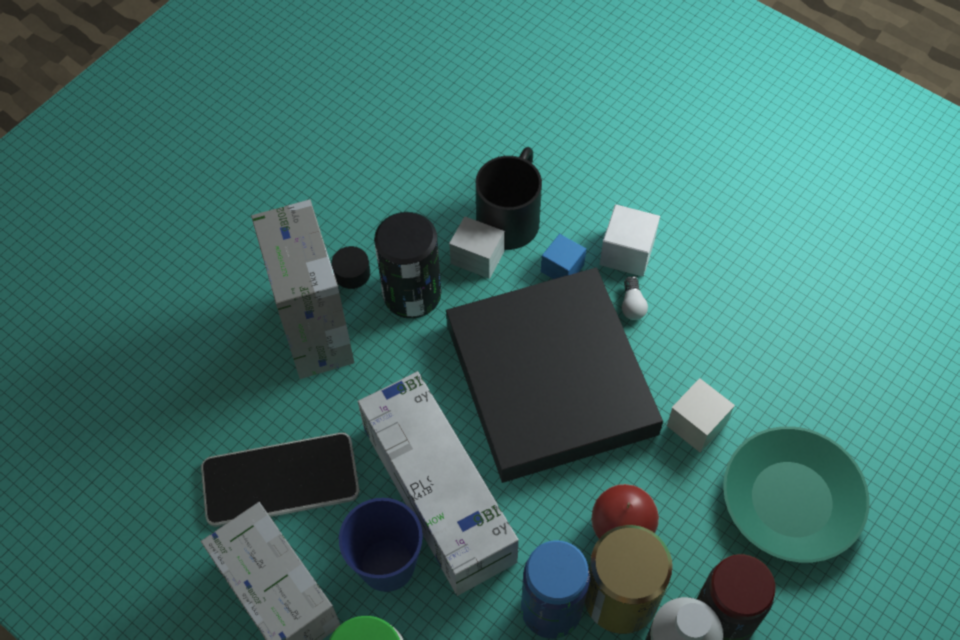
### How far is the mug at column 508, row 191 from where the picture was taken (m)?
1.40 metres

### Is the bottle at column 685, row 622 nearer to the point the photo was taken from than pixel column 391, row 307?
yep

### How far does the camera sit from pixel column 294, row 464 (m)?
1.24 metres

### Please determine how far apart the bottle at column 685, row 622 and the box at column 304, row 288 are. Answer in m.
0.47 metres

### From the camera, how far is the box at column 304, row 288 (m)?
1.16 metres

